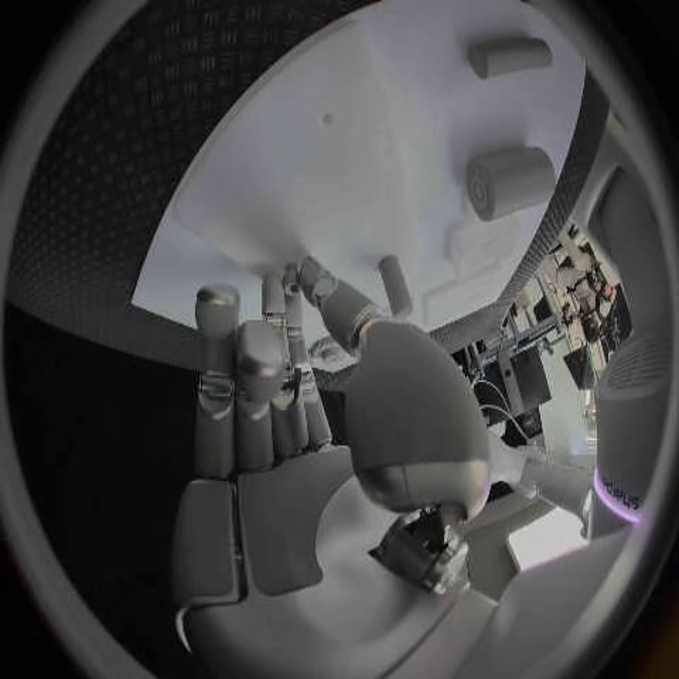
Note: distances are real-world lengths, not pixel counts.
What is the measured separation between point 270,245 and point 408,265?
12.1 cm

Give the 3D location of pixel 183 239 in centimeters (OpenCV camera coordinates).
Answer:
(-9.9, -5.2, 9.5)

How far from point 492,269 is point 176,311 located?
36.1 centimetres

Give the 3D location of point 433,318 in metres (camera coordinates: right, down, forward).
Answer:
(0.164, -0.027, 0.290)

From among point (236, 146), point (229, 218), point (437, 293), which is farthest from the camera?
point (437, 293)

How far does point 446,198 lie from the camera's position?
10.9 centimetres

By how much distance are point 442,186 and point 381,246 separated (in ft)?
0.186

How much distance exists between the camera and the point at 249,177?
0.074 metres

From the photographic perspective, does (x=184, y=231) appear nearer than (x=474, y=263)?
Yes

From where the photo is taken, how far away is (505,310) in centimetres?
38.5

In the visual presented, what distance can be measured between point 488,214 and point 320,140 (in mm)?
105

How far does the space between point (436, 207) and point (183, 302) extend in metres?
0.218

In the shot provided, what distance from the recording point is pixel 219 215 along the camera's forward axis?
0.274 feet

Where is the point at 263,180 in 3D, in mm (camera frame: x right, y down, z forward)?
(-35, -62, 77)

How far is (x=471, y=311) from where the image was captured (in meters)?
0.316

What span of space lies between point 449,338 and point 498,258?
0.307 m

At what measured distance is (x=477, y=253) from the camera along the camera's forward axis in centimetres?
16.4

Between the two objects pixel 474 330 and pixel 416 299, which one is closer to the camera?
pixel 416 299

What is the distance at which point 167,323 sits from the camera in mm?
157

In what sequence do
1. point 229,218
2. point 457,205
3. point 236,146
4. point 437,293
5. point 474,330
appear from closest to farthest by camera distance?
point 236,146 < point 229,218 < point 457,205 < point 437,293 < point 474,330

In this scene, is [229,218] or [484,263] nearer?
[229,218]

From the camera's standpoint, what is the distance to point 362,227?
115 mm

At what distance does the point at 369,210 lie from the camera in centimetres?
10.6
